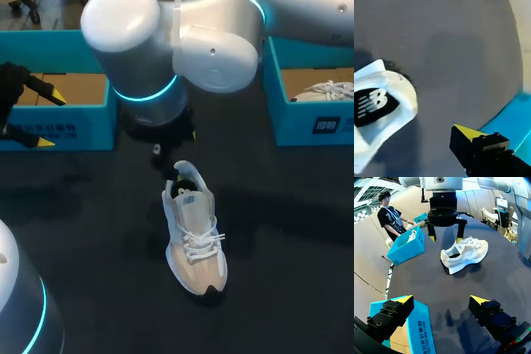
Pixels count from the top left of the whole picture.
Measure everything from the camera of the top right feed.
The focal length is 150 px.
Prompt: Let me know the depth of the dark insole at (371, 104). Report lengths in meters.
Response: I'd estimate 0.202 m.

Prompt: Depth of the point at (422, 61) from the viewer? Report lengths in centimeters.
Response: The point at (422, 61) sits about 27.9 cm away.

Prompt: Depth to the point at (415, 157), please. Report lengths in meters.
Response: 0.322 m or so.

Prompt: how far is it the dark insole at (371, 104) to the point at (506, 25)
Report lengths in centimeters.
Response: Roughly 44.4 cm in a straight line.

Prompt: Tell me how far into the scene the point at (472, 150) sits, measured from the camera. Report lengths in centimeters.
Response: 8.3 cm.

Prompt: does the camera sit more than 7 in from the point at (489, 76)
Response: yes

